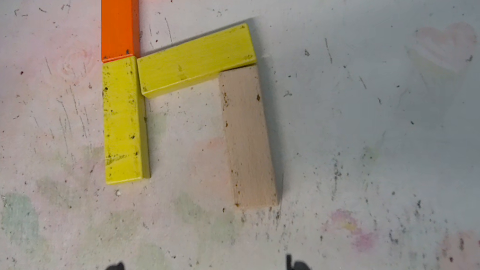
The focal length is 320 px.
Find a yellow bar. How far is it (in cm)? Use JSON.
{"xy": [122, 99], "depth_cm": 24.6}
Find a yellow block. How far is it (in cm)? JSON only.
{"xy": [188, 64], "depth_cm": 24.2}
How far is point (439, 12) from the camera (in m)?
0.22
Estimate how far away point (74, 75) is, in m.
0.28
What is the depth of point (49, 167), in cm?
26.4
